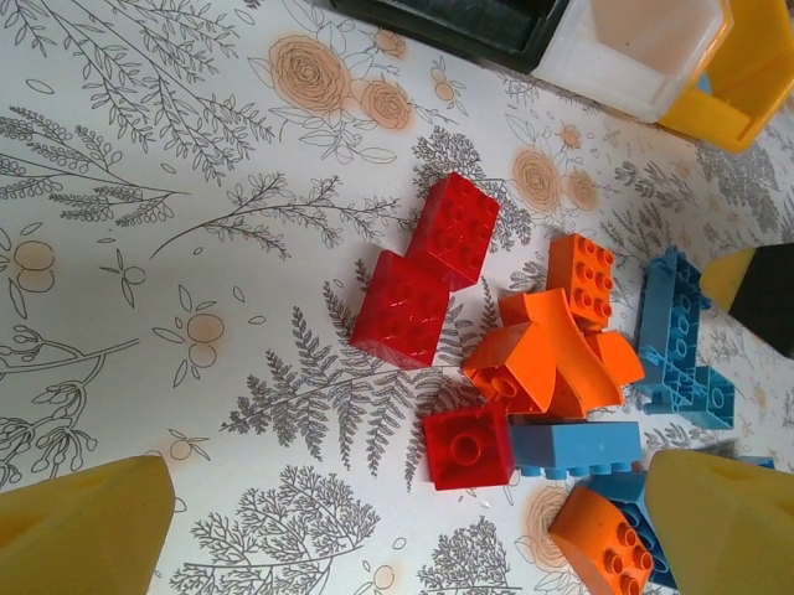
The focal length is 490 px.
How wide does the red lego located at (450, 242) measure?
3.5 cm

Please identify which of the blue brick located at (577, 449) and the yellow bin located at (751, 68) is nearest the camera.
the blue brick

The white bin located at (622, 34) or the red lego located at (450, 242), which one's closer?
the red lego

